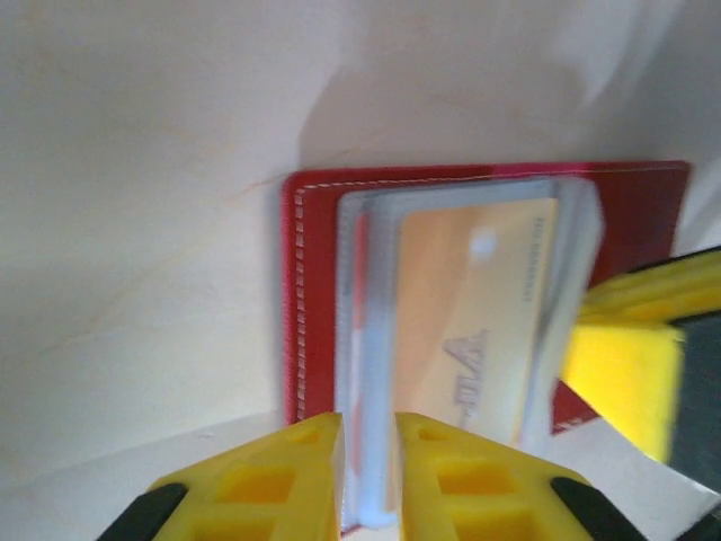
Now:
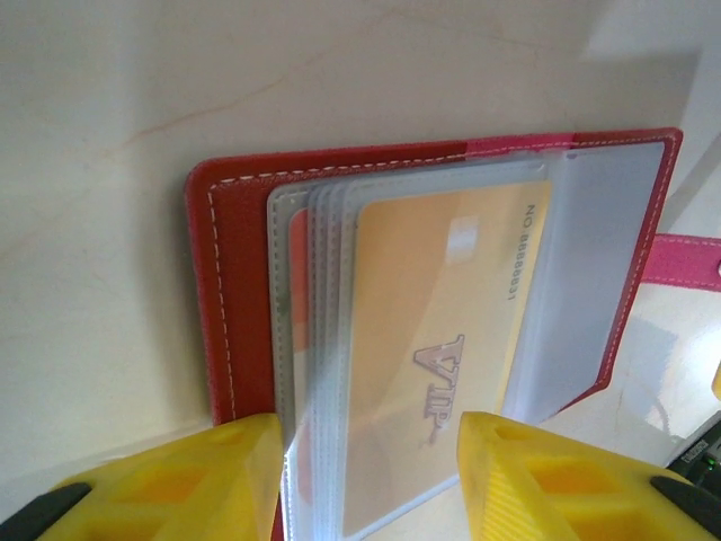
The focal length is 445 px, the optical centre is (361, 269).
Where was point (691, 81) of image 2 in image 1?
[691, 147]
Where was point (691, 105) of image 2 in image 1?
[693, 166]
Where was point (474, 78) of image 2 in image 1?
[498, 145]
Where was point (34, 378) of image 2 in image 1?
[160, 361]
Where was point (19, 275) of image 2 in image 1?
[163, 282]
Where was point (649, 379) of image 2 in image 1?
hidden
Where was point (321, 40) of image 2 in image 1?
[383, 119]
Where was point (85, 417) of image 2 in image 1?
[189, 397]
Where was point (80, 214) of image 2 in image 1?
[207, 241]
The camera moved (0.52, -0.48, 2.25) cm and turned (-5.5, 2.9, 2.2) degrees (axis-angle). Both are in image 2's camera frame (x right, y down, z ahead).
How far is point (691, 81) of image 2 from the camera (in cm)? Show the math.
Match in image 1: (691, 147)
Lens distortion: small
Without the rotation = (691, 147) rotated by (5.5, -2.9, -2.2) degrees = (662, 93)
Parallax in x = 662 − 691 = -29 px
Pixels from centre = 662 − 361 = 301 px
Depth = (focal length × move right − pixels from centre × move ahead) / parallax = (445 × 0.52 − 301 × 2.25) / (-29) = (231.4 − 677.25) / (-29) = -445.85 / (-29) = 15.4 cm
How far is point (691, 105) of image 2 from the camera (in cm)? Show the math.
Match in image 1: (693, 166)
Lens distortion: small
Without the rotation = (693, 166) rotated by (5.5, -2.9, -2.2) degrees = (663, 112)
Parallax in x = 663 − 691 = -28 px
Pixels from centre = 663 − 361 = 302 px
Depth = (focal length × move right − pixels from centre × move ahead) / parallax = (445 × 0.52 − 302 × 2.25) / (-28) = (231.4 − 679.5) / (-28) = -448.1 / (-28) = 16.0 cm
